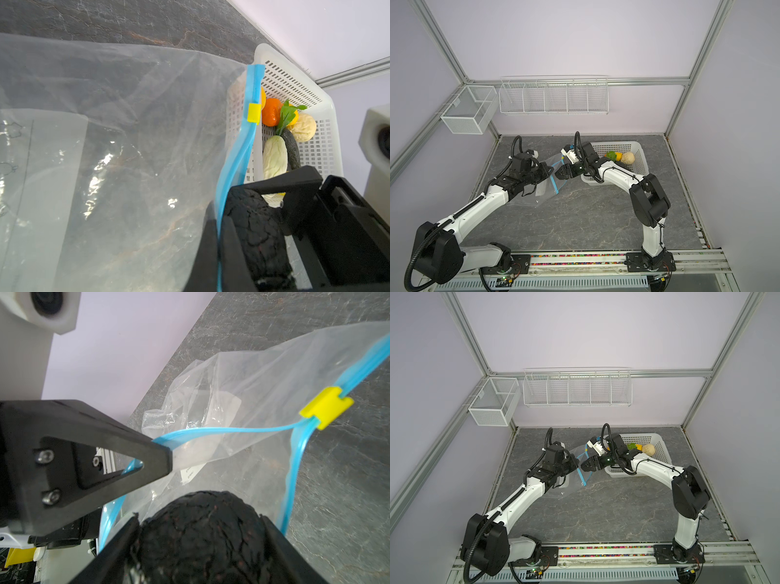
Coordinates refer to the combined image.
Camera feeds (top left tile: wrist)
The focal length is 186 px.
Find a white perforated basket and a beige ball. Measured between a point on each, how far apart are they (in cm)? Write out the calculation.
White perforated basket: at (330, 105), depth ≈ 48.8 cm
Beige ball: at (302, 127), depth ≈ 45.8 cm
Gap across the image ≈ 10.1 cm
Depth gap = 48.8 - 45.8 = 3.0 cm
Total distance = √(gap across the image² + depth gap²) = √(10.1² + 3.0²) = 10.5 cm
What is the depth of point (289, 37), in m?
0.574
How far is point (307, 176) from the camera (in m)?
0.152
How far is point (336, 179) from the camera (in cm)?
16.2
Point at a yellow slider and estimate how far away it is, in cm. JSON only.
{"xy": [254, 112], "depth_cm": 12.3}
